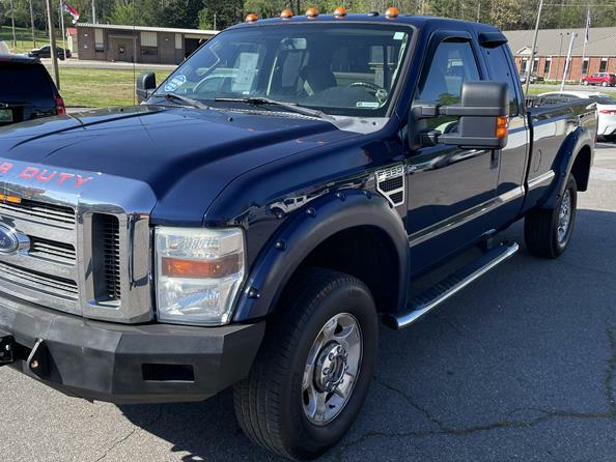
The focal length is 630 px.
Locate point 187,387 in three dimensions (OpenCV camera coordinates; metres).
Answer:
(-0.45, 0.58, 2.33)

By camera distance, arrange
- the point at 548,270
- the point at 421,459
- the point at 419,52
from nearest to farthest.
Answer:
the point at 421,459
the point at 419,52
the point at 548,270

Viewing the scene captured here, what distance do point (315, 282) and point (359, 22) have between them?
1848mm

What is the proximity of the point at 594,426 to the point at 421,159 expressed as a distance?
64.5 inches

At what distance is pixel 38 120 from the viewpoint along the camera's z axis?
11.0ft

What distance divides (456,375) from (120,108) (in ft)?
8.39

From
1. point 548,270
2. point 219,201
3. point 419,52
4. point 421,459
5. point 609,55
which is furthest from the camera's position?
point 609,55

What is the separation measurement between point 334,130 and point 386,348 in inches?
65.5

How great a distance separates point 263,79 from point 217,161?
140 cm

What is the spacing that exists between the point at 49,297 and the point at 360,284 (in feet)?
4.34

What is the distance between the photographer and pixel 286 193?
8.07 feet

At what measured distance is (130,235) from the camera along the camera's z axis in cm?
225

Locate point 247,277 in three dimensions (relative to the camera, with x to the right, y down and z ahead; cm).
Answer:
(-22, 17, 232)

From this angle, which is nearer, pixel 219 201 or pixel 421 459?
pixel 219 201

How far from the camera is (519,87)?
4.85m

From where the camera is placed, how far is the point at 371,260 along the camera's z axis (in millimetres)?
3256

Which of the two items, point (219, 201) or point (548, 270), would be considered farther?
point (548, 270)

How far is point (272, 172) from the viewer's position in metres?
2.46

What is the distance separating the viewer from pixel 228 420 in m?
3.20

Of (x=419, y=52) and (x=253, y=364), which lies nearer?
(x=253, y=364)

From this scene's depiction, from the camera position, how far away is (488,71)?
4332 mm

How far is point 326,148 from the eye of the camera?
109 inches

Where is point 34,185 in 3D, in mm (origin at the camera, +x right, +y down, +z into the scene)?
(-1056, -175, 2415)
